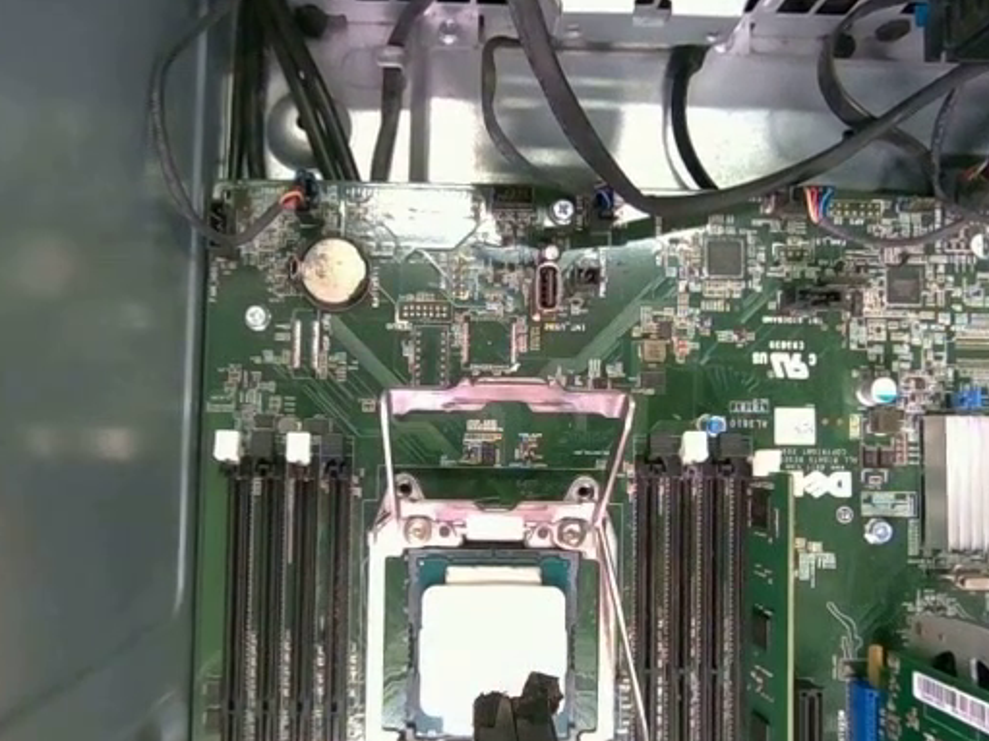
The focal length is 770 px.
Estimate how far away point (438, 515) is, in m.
0.231
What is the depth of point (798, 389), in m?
0.243
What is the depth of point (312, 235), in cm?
24.2
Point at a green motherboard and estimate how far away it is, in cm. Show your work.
Location: (498, 407)
Edges: (200, 509), (924, 515)
Span in the image = √((924 - 200)² + (515 - 509)²) = 724 px
True span ≈ 22.8 cm
Depth = focal length × true span / span in the image = 770 × 22.8 / 724 = 24.2 cm
